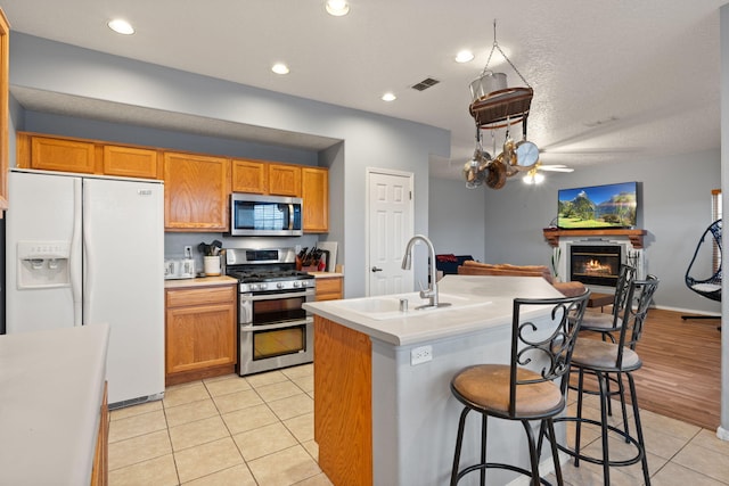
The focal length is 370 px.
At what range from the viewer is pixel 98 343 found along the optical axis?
4.34 ft

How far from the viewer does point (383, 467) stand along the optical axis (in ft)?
4.97

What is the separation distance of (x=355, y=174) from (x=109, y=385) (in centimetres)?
295

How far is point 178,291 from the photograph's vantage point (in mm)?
3236

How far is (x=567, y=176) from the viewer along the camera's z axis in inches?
306

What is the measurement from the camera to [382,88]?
3.60 meters

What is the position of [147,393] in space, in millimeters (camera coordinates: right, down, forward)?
(-1734, 1201, 2938)

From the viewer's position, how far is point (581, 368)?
6.09 ft

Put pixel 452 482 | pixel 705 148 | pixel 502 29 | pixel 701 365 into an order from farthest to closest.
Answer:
pixel 705 148, pixel 701 365, pixel 502 29, pixel 452 482

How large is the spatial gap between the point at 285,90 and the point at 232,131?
27.6 inches

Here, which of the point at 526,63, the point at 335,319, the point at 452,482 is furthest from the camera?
the point at 526,63

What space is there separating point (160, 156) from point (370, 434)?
3.17m

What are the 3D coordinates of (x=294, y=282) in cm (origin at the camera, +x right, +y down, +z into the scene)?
(-71, 41, 374)

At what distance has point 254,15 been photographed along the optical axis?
2457mm

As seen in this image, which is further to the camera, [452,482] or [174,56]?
[174,56]

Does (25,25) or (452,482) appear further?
(25,25)

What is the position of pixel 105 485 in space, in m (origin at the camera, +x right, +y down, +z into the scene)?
(-0.93, 0.87, 1.32)

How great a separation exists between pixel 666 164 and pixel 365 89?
234 inches

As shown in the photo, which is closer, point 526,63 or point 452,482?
point 452,482

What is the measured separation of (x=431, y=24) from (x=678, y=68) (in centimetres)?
237

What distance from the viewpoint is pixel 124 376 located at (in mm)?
2840

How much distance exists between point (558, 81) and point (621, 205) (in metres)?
4.60

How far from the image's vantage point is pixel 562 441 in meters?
2.12
